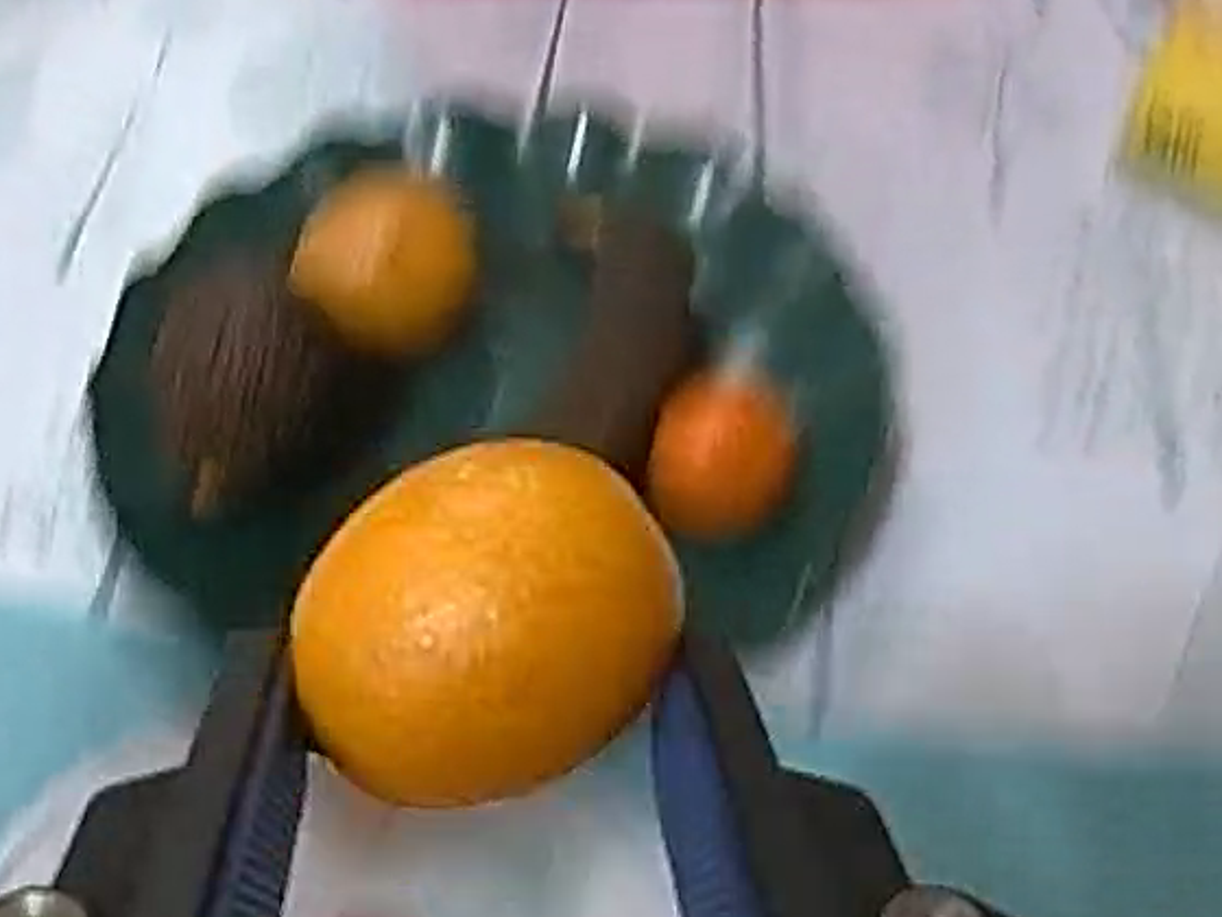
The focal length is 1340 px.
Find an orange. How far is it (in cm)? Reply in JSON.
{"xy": [489, 623], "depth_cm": 10.8}
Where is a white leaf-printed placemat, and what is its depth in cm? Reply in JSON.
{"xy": [1127, 531], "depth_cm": 36.8}
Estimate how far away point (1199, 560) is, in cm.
35.8
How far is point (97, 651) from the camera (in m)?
0.37
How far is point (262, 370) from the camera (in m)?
0.36
